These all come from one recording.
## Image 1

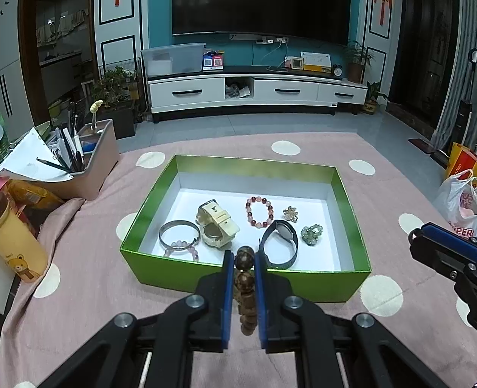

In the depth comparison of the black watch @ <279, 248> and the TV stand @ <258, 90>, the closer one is the black watch.
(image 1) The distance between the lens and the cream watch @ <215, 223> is 0.3 m.
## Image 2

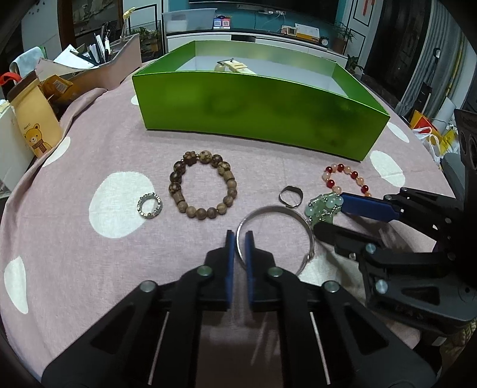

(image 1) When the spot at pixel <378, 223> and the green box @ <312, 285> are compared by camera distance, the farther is the spot at pixel <378, 223>.
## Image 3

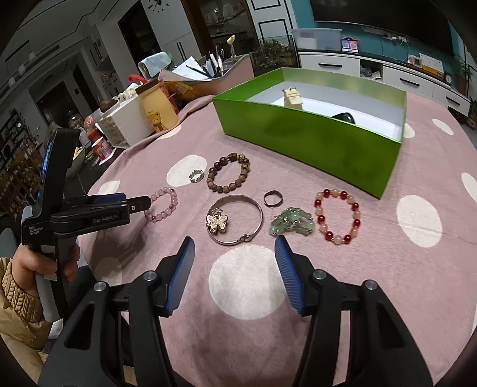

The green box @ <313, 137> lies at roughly 0.2 m from the camera.
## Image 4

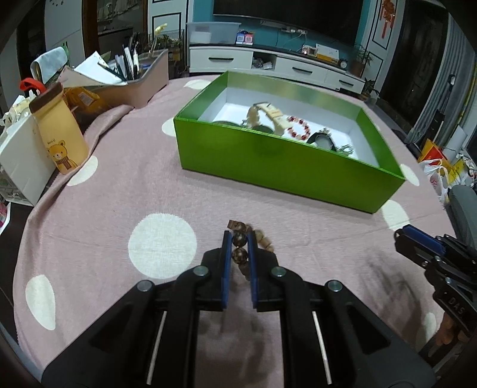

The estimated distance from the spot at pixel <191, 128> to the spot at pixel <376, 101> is 3.2 m.
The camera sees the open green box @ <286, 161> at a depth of 0.2 m.
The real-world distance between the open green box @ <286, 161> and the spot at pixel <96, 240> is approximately 0.2 m.
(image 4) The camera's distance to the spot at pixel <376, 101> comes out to 2.0 m.
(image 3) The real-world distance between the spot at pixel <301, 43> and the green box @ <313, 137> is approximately 1.8 m.
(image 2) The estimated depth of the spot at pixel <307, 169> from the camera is 0.2 m.
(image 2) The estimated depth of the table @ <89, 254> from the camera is 0.1 m.
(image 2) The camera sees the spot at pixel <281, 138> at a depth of 0.2 m.
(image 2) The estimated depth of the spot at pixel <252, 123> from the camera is 0.2 m.
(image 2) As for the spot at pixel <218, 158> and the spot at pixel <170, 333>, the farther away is the spot at pixel <218, 158>.
